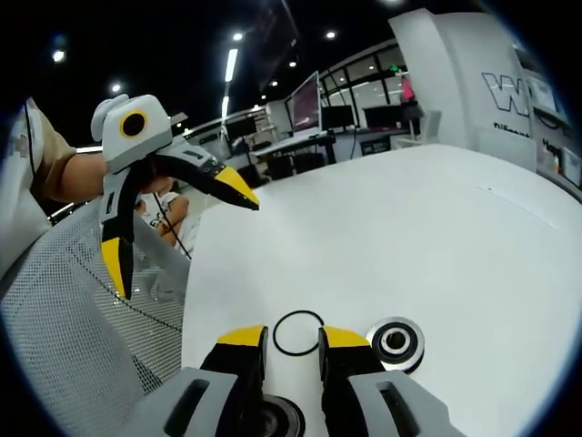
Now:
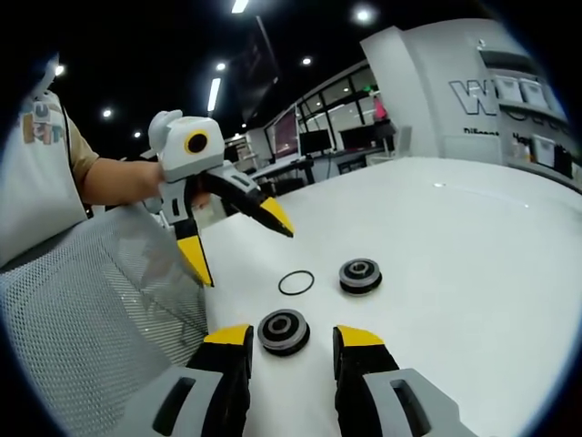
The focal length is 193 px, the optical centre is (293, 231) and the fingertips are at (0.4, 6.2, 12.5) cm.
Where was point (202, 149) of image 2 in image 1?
[140, 131]
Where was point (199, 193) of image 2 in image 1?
[155, 178]
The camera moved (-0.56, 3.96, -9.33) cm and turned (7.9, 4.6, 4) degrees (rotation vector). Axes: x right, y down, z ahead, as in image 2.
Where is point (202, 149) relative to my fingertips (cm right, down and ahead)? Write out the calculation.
In image 1: (140, 131)
Lens distortion: too large to triangulate
Depth ~ 18.1 cm
Right of the camera ~ -10.0 cm
Down from the camera ~ -9.0 cm
Offset = (right, down, depth) - fingertips = (-10.0, -9.0, 18.1) - (0.4, 6.2, 12.5) = (-10.4, -15.2, 5.6) cm
Is that point where the fingertips would close? no
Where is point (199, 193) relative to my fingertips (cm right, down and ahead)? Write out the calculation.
In image 1: (155, 178)
Lens distortion: too large to triangulate
Depth ~ 23.3 cm
Right of the camera ~ -12.5 cm
Down from the camera ~ -5.1 cm
Offset = (right, down, depth) - fingertips = (-12.5, -5.1, 23.3) - (0.4, 6.2, 12.5) = (-12.9, -11.3, 10.8) cm
Is that point where the fingertips would close? no
